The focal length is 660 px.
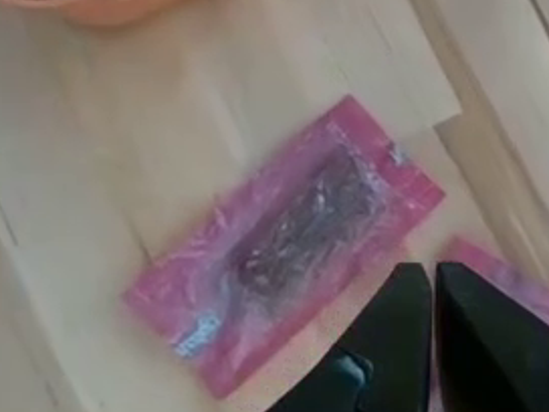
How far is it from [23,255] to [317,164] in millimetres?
114

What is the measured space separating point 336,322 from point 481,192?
74mm

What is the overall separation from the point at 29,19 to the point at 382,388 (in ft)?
0.783

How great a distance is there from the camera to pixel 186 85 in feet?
0.838

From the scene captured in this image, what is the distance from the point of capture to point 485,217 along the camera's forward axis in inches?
9.60

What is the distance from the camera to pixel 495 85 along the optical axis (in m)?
0.244

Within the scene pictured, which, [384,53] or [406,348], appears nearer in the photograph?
[406,348]

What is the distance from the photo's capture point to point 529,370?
6.6cm

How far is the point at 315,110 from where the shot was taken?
251 mm

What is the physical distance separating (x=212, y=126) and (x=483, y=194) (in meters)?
0.106

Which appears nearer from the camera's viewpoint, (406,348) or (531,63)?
(406,348)

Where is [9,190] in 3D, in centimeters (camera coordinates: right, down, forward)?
(-9.6, -0.6, 26.2)

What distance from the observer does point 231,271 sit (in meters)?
0.248

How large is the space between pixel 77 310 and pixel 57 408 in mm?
37

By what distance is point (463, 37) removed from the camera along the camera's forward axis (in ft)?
0.805

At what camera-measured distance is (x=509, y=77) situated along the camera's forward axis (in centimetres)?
24.4

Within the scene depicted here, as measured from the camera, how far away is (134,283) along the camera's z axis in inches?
10.10

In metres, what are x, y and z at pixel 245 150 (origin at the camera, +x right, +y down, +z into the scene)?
(-0.010, -0.021, 0.253)

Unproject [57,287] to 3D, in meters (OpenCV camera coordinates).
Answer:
(-0.078, 0.030, 0.259)
